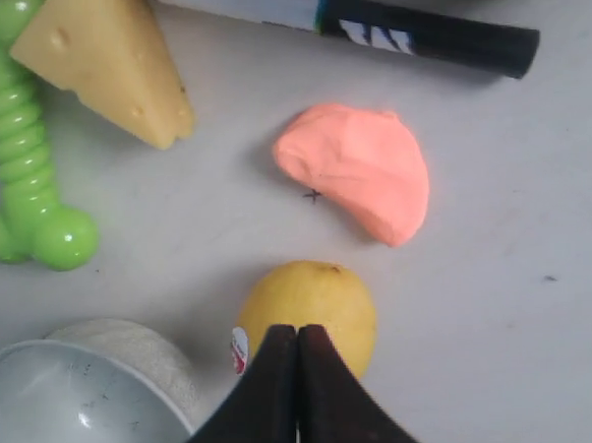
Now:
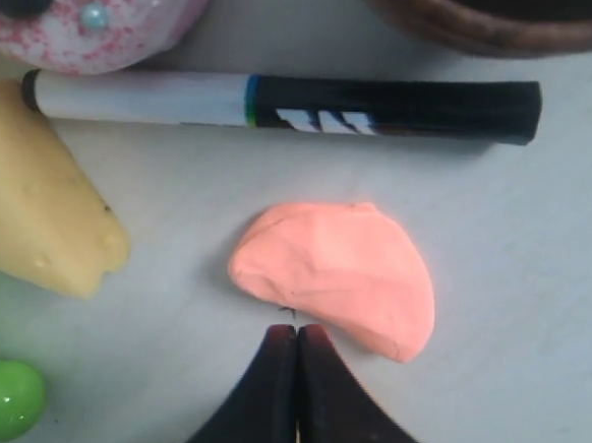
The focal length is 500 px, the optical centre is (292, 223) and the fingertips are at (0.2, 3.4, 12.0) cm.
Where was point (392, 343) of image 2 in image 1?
[389, 228]
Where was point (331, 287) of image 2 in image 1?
[351, 174]
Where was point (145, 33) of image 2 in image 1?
out of view
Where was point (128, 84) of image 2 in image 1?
out of view
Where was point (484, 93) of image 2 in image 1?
[498, 31]
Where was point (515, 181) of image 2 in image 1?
[508, 111]
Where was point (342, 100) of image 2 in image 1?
[391, 22]
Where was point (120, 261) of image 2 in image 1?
[188, 132]
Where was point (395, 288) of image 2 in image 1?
[400, 183]
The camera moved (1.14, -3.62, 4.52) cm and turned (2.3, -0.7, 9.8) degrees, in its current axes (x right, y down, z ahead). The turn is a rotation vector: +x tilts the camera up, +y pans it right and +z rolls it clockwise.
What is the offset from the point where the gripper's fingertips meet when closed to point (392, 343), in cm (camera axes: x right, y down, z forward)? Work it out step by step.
Same point in image 1: (389, 228)
Lens distortion: small
Corrected for the turn = (389, 228) rotated by (-2.3, 0.7, -9.8) degrees = (397, 231)
Parallax in y = 231 - 343 = -112 px
Pixels from centre = 231 - 223 = 8 px
Depth = (focal length * move down - pixels from centre * move ahead) / parallax = (500 * (-3.62) - 8 * 4.52) / (-112) = (-1810 - 36.16) / (-112) = -1846.16 / (-112) = 16.5 cm
Right of the camera = (x - centre x) * depth / focal length = (392 - 292) * 16.5 / 500 = 3.3 cm
Down from the camera = (y - centre y) * depth / focal length = (343 - 223) * 16.5 / 500 = 4.0 cm
Offset = (right, down, depth) - fingertips = (3.3, 4.0, 16.5) - (0.2, 3.4, 12.0) = (3.1, 0.6, 4.5) cm
Between the fingers? no
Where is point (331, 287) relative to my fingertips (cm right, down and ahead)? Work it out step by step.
Same point in image 1: (351, 174)
Lens distortion: small
Corrected for the turn = (351, 174) rotated by (-2.3, 0.7, -9.8) degrees = (349, 184)
Parallax in y = 184 - 287 = -103 px
Pixels from centre = 184 - 223 = -39 px
Depth = (focal length * move down - pixels from centre * move ahead) / parallax = (500 * (-3.62) - (-39) * 4.52) / (-103) = (-1810 - (-176.28)) / (-103) = -1633.72 / (-103) = 15.9 cm
Right of the camera = (x - centre x) * depth / focal length = (331 - 292) * 15.9 / 500 = 1.2 cm
Down from the camera = (y - centre y) * depth / focal length = (287 - 223) * 15.9 / 500 = 2.0 cm
Offset = (right, down, depth) - fingertips = (1.2, 2.0, 15.9) - (0.2, 3.4, 12.0) = (1.0, -1.4, 3.9) cm
Between the fingers? no
